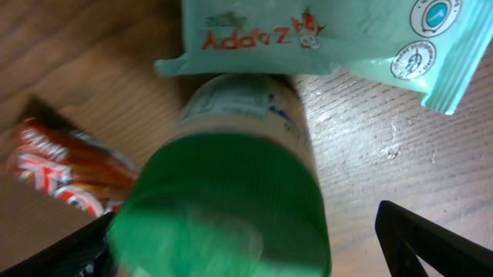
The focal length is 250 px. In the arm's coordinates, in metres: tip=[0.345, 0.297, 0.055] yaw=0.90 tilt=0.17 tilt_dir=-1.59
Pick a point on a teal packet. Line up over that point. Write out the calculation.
Teal packet: pixel (410, 43)
Where the gripper would land: (259, 142)
Offset right in the image ≈ 0.052 m
Offset up in the image ≈ 0.063 m
Image right, in the arm's axes = (cos(yaw), sin(yaw)) = (cos(0.90), sin(0.90)) = (0.622, 0.783)
Image up, in the arm's axes = (-sin(yaw), cos(yaw)) = (-0.783, 0.622)
Move = offset right · image right + offset up · image up = 0.052 · (0.622, 0.783) + 0.063 · (-0.783, 0.622) = (-0.017, 0.080) m
Goal = tip + move = (0.345, 0.297) + (-0.017, 0.080) = (0.328, 0.377) m
Distance to move = √((-0.017)² + 0.080²) = 0.082 m
Lined up before the move (within 0.02 m)? 0.082 ≥ 0.02, so no
